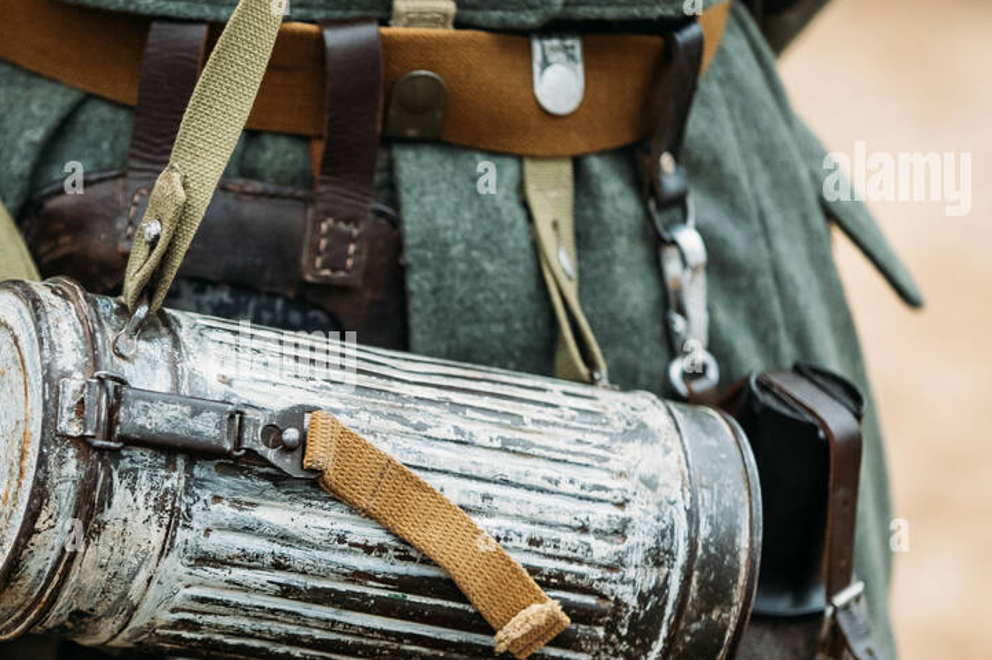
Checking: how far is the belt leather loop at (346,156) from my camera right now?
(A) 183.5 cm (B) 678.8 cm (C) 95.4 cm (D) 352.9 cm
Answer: (C) 95.4 cm
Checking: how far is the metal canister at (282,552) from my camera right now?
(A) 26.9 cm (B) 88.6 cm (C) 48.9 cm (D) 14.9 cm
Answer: (B) 88.6 cm
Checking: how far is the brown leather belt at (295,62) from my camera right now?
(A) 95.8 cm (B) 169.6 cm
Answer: (A) 95.8 cm
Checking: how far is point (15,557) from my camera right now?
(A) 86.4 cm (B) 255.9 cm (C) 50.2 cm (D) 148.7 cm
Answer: (A) 86.4 cm
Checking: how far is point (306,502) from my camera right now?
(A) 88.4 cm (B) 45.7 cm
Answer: (A) 88.4 cm
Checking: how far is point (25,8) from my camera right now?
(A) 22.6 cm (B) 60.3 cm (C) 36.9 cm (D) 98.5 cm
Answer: (D) 98.5 cm
